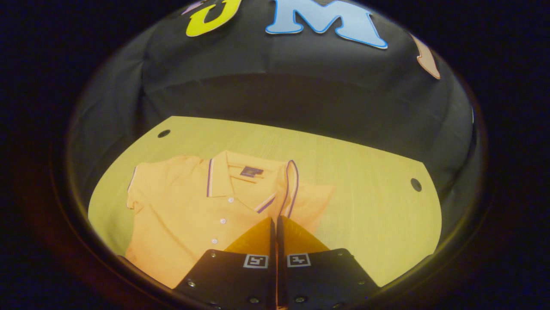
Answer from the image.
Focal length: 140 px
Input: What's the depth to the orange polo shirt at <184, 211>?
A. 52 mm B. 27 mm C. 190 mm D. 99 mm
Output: C
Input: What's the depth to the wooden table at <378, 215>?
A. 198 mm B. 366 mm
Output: A
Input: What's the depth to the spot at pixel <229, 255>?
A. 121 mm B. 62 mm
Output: B
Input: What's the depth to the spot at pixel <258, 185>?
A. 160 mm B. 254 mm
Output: B
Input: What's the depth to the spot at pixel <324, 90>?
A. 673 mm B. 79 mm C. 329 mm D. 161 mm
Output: C
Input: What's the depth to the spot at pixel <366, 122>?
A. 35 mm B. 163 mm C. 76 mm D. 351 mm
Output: D
